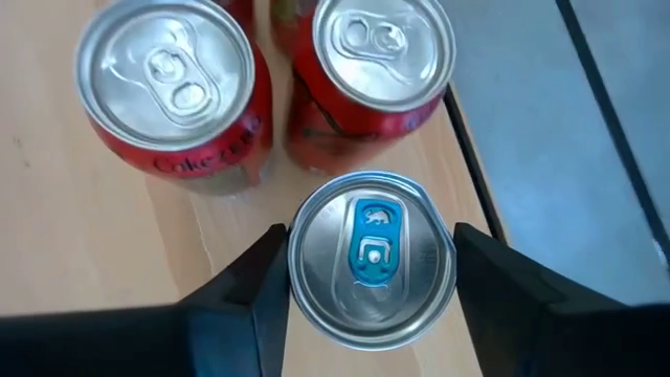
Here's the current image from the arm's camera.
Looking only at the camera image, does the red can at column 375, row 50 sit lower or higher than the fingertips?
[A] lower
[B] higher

B

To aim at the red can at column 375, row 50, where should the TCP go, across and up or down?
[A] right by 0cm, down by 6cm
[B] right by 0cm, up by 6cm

B

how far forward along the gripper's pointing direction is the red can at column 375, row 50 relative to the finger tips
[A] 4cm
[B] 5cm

A

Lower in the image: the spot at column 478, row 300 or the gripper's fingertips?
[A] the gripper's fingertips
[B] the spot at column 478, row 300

B

